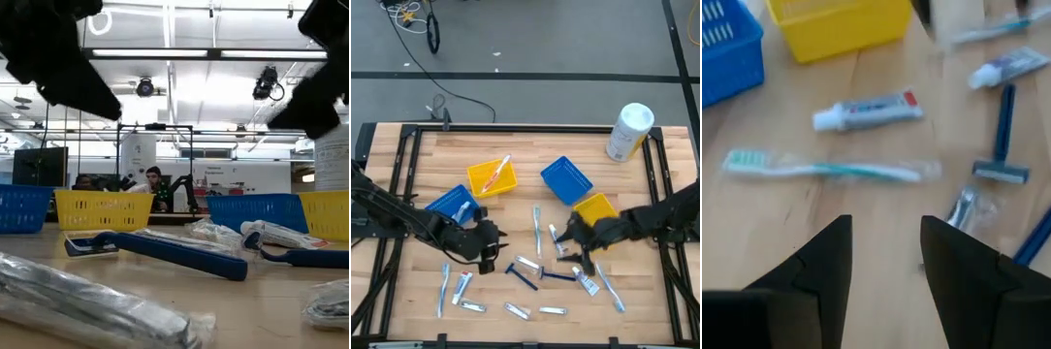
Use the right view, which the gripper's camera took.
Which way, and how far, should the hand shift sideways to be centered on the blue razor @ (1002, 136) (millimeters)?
right: 113

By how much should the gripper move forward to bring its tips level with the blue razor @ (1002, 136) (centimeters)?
17

